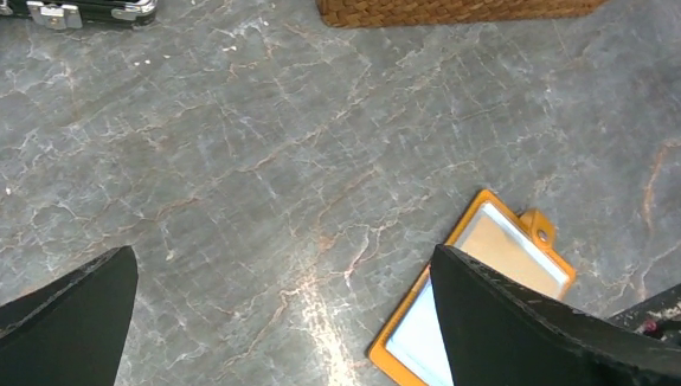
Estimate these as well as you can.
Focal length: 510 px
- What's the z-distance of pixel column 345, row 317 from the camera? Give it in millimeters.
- 360 millimeters
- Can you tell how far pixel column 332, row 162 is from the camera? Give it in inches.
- 14.7 inches
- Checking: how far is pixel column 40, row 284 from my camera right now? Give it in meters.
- 0.296 meters
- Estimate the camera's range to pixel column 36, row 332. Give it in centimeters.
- 8.4 centimeters
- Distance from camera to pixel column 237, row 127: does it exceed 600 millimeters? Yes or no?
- no
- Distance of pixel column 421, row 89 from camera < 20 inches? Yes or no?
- yes
